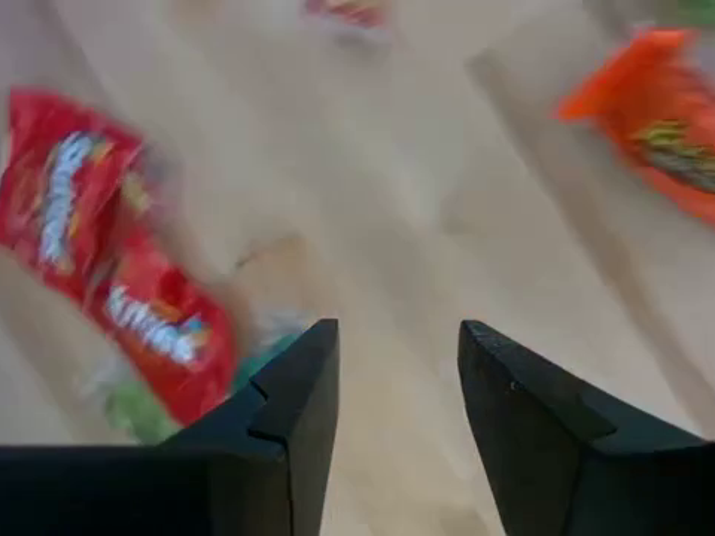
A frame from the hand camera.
What is the Euclidean distance between pixel 37,177 and pixel 24,81? Measure in cm. Reply in plain English. The distance is about 4.9 centimetres.
Find the distance between the orange packet at 697,142 and pixel 350,320. Measure in cm. Reply in plain English. 13.3 centimetres or so.
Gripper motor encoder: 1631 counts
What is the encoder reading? The gripper motor encoder reads 1631 counts.
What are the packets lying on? A pale wooden surface
Give me the range from the camera to the orange packet at 697,142. Measure in cm. Reply in plain English. The orange packet at 697,142 sits about 14.1 centimetres away.
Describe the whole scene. Two dark gripper fingers reach in from the bottom over a pale, wood-like surface. Red packets with white lettering lie on the left with some green and teal items near them, and an orange packet is at the upper right. A small, partly cut-off item with red on it sits at the top edge, and the image is blurry.
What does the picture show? A blurry view past two dark gripper fingers of red and orange candy packets on a pale wooden surface.
